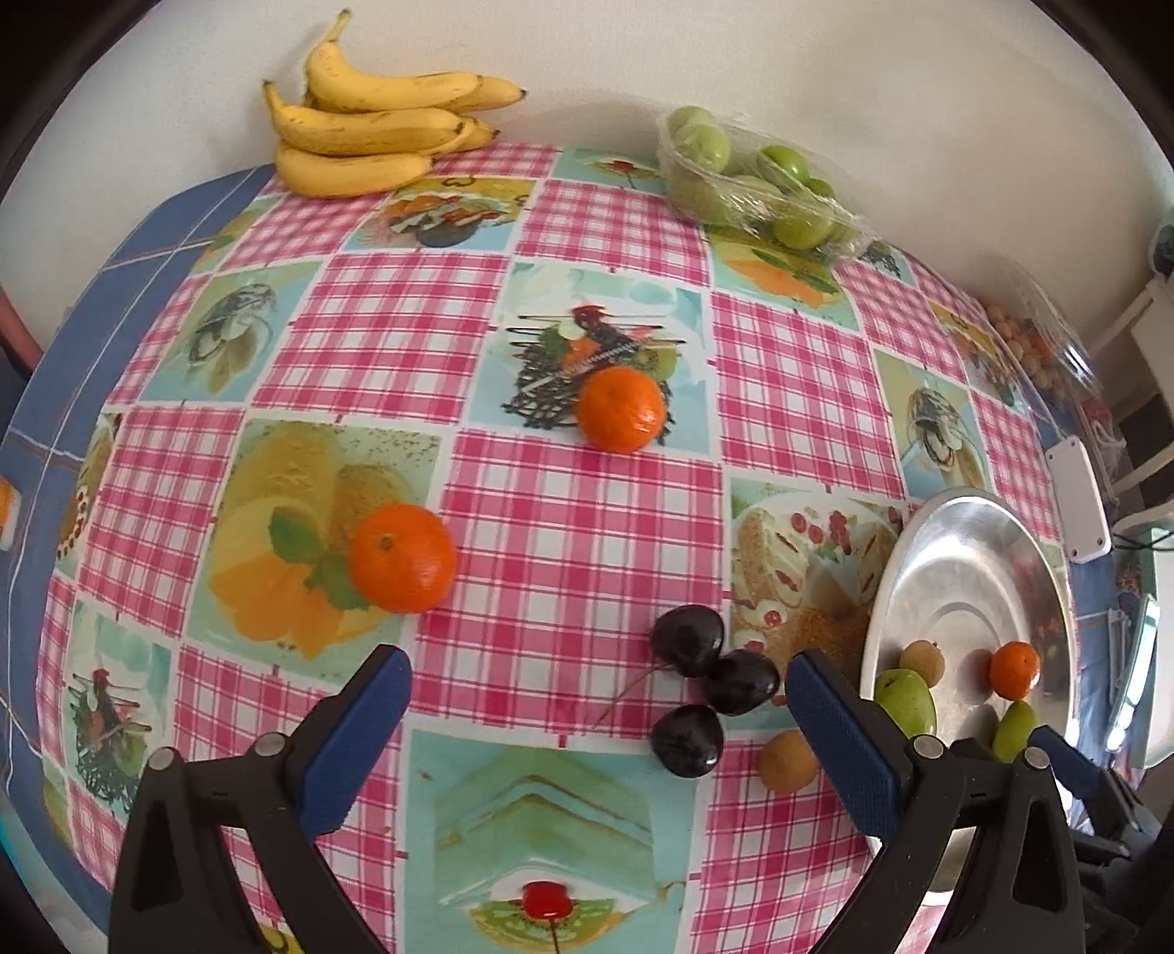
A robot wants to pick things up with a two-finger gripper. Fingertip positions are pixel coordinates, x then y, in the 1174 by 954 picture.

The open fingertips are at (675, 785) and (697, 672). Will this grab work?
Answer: No

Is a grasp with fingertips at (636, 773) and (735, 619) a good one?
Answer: Yes

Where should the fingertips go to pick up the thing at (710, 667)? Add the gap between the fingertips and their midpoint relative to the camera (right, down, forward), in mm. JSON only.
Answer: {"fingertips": [[672, 798], [689, 583]], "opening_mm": 87, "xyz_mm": [33, 67, 161]}

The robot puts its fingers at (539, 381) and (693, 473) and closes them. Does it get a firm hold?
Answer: Yes

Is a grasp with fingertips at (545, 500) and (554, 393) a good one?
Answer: No

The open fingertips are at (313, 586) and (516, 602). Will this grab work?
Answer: Yes

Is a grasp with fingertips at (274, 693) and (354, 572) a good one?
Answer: No

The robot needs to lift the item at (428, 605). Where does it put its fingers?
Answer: [[359, 627], [464, 510]]

